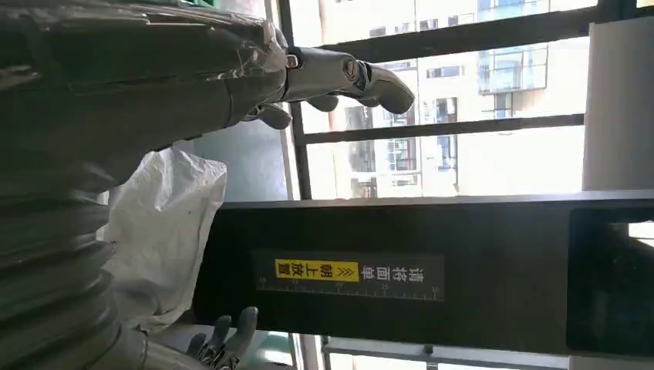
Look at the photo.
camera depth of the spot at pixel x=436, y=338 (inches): 12
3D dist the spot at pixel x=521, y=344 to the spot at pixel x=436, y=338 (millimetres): 68
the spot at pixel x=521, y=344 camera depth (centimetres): 27
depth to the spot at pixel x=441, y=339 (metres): 0.29
